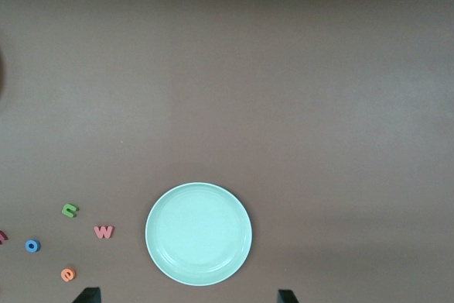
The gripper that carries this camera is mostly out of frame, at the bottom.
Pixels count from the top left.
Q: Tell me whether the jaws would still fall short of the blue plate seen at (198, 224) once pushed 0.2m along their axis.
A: Yes
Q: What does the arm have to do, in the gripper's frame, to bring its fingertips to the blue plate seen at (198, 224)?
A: Left: 0.010m; down: 0.058m; forward: 0.404m
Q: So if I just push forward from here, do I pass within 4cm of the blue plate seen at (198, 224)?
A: No
